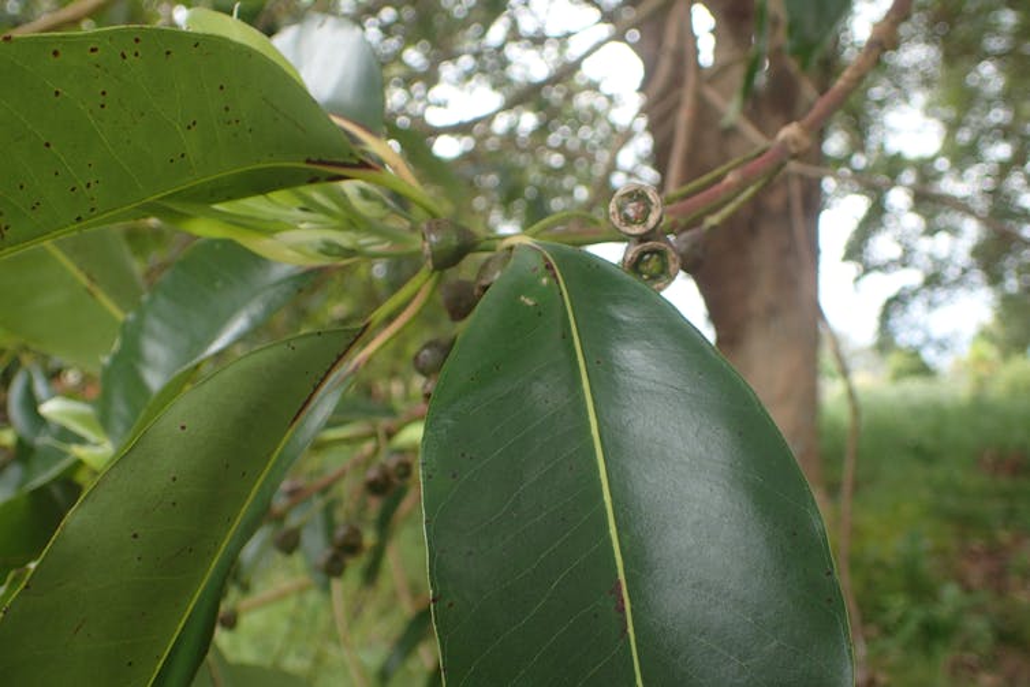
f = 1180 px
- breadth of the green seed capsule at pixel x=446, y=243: 1.0cm.
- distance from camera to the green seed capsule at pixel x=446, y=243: 25.2cm.
